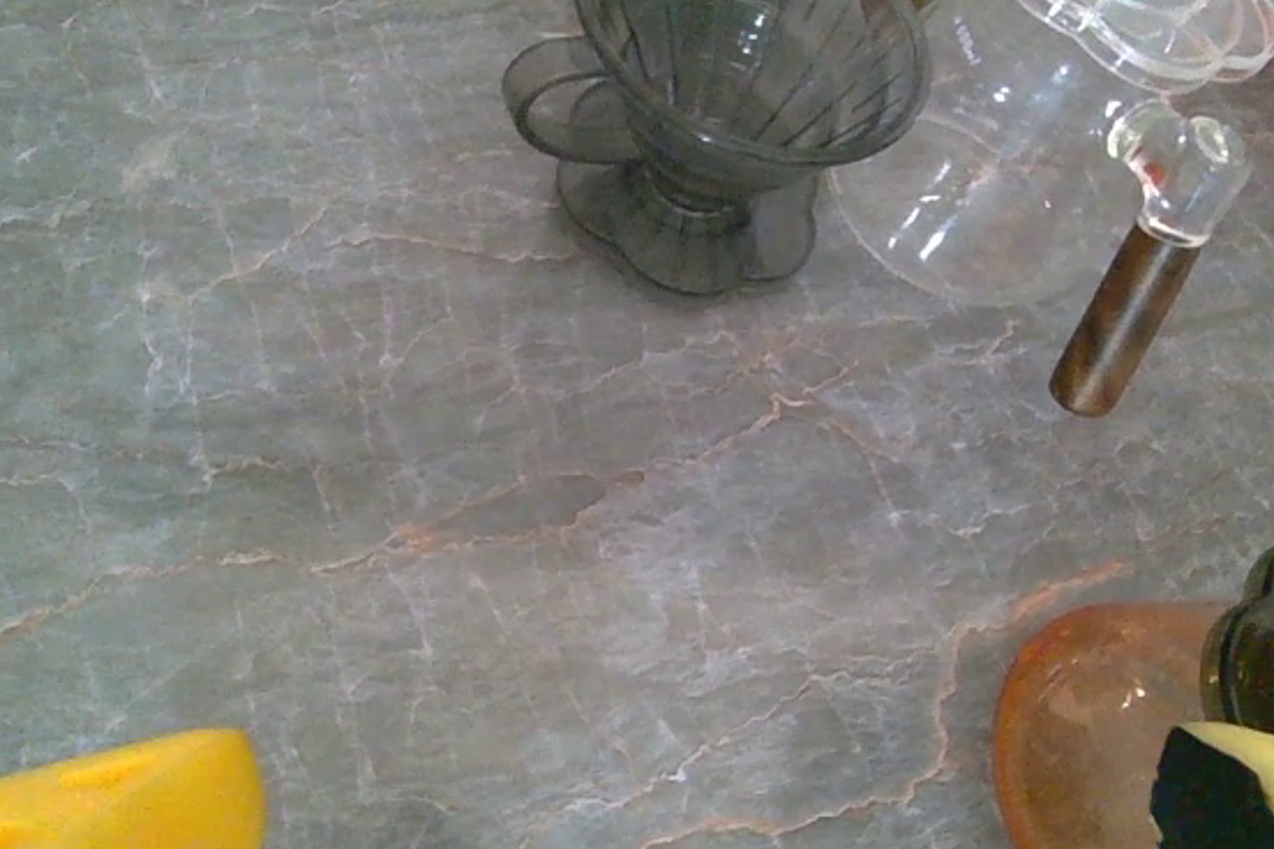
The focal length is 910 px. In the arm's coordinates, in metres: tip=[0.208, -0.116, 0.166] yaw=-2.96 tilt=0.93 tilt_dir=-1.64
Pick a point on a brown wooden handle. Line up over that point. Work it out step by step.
Brown wooden handle: pixel (1122, 324)
Spot straight below the gripper: (519, 831)
Offset right in the picture ≈ 0.162 m
Offset up in the picture ≈ 0.139 m
Picture right, in the arm's axes = (cos(yaw), sin(yaw)) = (cos(-2.96), sin(-2.96)) = (-0.984, -0.181)
Picture up, in the arm's axes = (-sin(yaw), cos(yaw)) = (0.181, -0.984)
Move = offset right * picture right + offset up * picture up = 0.162 * (-0.984, -0.181) + 0.139 * (0.181, -0.984) = (-0.134, -0.166) m
Target = tip + move = (0.208, -0.116) + (-0.134, -0.166) = (0.074, -0.282) m
Length of the move = sqrt((-0.134)^2 + (-0.166)^2) = 0.213 m
Lined up before the move (within 0.02 m)? 0.213 >= 0.02, so no
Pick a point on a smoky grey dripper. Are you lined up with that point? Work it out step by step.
Smoky grey dripper: pixel (739, 47)
Spot straight below the gripper: (519, 831)
Offset right in the picture ≈ 0.047 m
Offset up in the picture ≈ 0.234 m
Picture right, in the arm's axes = (cos(yaw), sin(yaw)) = (cos(-2.96), sin(-2.96)) = (-0.984, -0.181)
Picture up, in the arm's axes = (-sin(yaw), cos(yaw)) = (0.181, -0.984)
Move = offset right * picture right + offset up * picture up = 0.047 * (-0.984, -0.181) + 0.234 * (0.181, -0.984) = (-0.004, -0.239) m
Target = tip + move = (0.208, -0.116) + (-0.004, -0.239) = (0.204, -0.355) m
Length of the move = sqrt((-0.004)^2 + (-0.239)^2) = 0.239 m
Lined up (within 0.02 m)? 0.239 >= 0.02, so no
